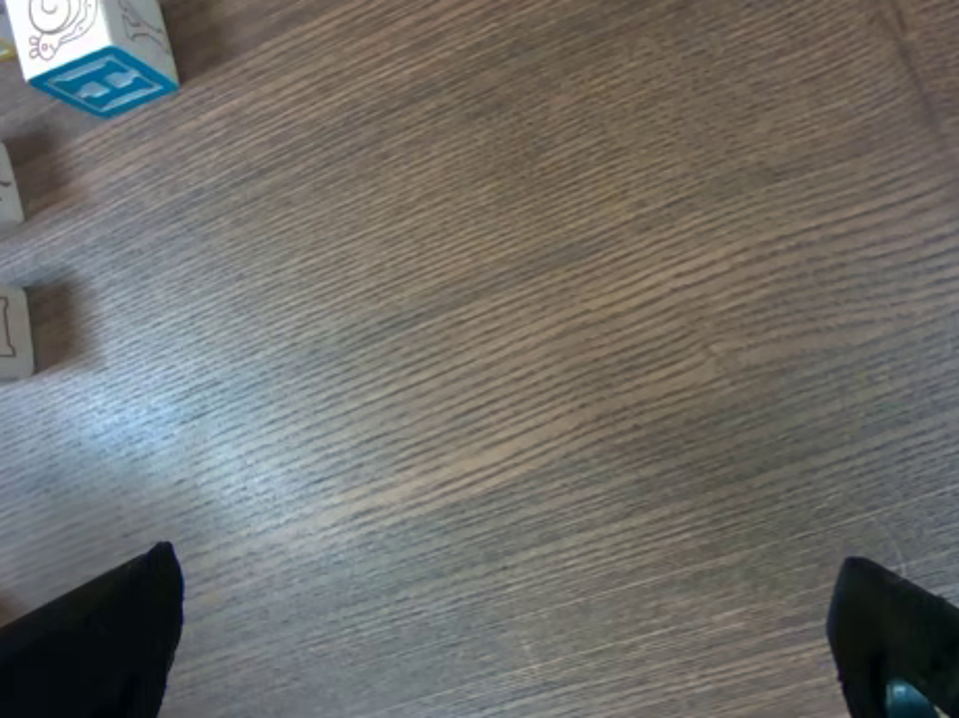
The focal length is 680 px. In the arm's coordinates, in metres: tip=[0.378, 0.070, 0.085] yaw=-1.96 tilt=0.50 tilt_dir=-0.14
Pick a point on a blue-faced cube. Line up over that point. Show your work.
Blue-faced cube: pixel (86, 15)
Spot straight below the gripper: (554, 483)
Gap right in the image ≈ -0.128 m
Gap up in the image ≈ 0.130 m
Image right, in the arm's axes = (cos(yaw), sin(yaw)) = (cos(-1.96), sin(-1.96)) = (-0.379, -0.925)
Image up, in the arm's axes = (-sin(yaw), cos(yaw)) = (0.925, -0.379)
Move = gap right × image right + gap up × image up = -0.128 × (-0.379, -0.925) + 0.130 × (0.925, -0.379) = (0.169, 0.069) m
Goal = tip + move = (0.378, 0.070) + (0.169, 0.069) = (0.547, 0.139) m
Distance to move = √(0.169² + 0.069²) = 0.183 m
Lined up already (within 0.02 m)? 0.183 ≥ 0.02, so no
